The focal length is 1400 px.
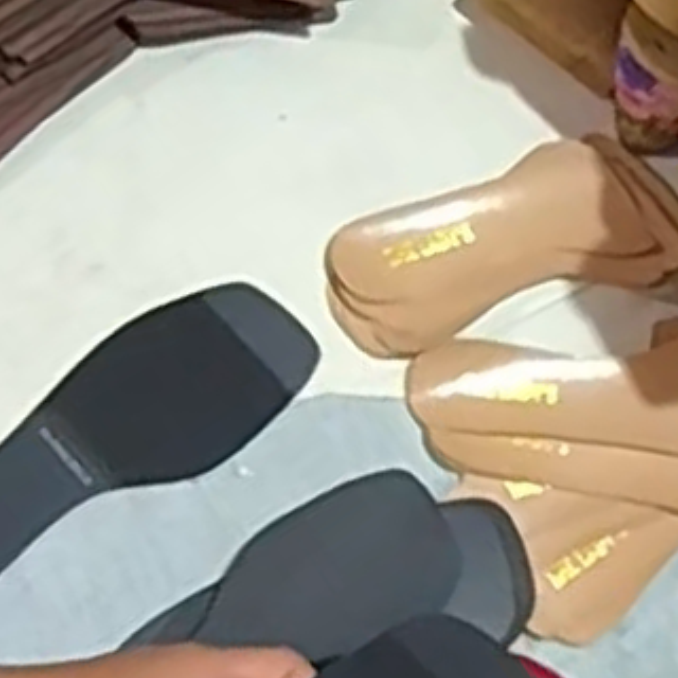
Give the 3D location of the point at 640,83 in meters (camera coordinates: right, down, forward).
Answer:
(0.144, -0.122, 0.670)

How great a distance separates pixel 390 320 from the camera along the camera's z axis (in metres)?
0.69

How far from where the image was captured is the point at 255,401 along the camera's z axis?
680 mm

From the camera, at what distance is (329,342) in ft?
2.26

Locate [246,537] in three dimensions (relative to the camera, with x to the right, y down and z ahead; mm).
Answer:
(-43, 92, 657)

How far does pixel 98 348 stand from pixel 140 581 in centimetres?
11.5

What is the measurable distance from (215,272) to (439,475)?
0.15 metres

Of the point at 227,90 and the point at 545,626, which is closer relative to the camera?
the point at 545,626

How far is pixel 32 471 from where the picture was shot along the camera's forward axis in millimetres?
660

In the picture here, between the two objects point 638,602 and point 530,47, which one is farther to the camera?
point 530,47

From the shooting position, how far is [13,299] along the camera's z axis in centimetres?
68.7

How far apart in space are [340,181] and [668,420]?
7.91 inches

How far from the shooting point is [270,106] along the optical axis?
729 millimetres

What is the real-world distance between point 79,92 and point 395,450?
24.9 cm

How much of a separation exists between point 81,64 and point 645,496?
14.01 inches

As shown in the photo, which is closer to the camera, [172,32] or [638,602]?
[638,602]

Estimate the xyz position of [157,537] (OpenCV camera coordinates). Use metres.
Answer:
(-0.085, 0.092, 0.656)

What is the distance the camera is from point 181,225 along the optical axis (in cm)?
70.1

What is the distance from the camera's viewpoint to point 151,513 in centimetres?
66.1

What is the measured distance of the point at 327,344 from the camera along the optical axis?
690 millimetres

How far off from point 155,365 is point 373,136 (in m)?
0.17
